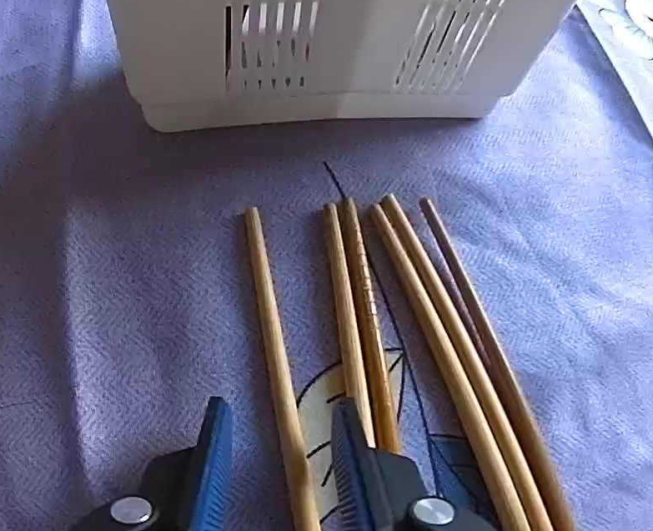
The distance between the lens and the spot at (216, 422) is 10.7 centimetres.
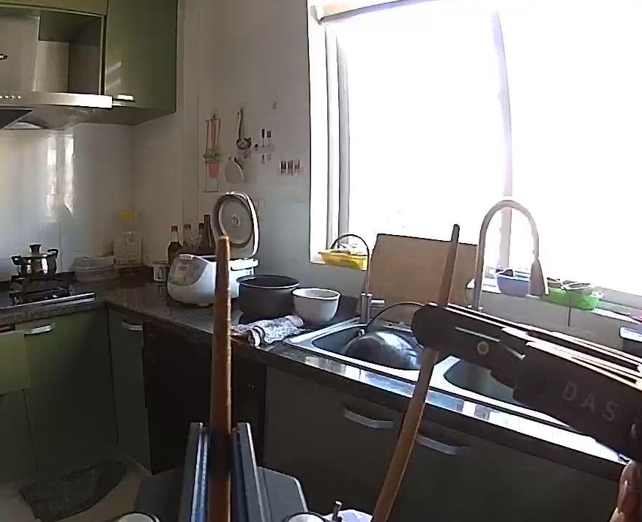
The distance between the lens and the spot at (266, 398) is 114.0 centimetres.
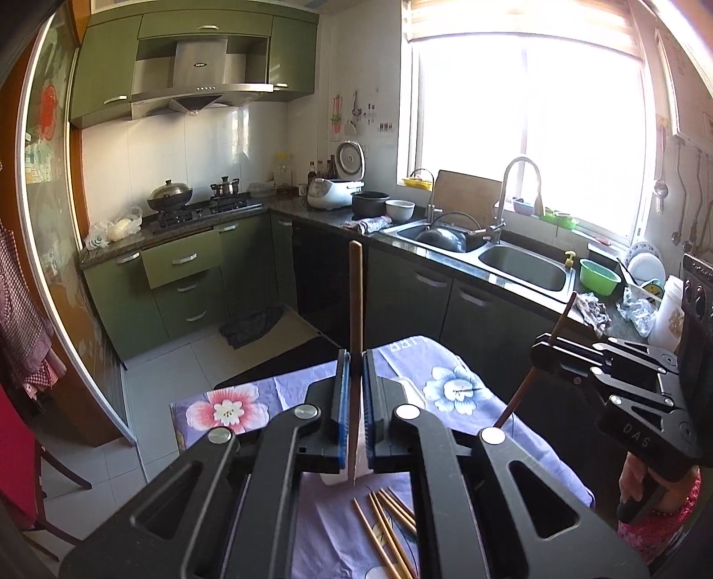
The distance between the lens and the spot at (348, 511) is 30.1 centimetres.
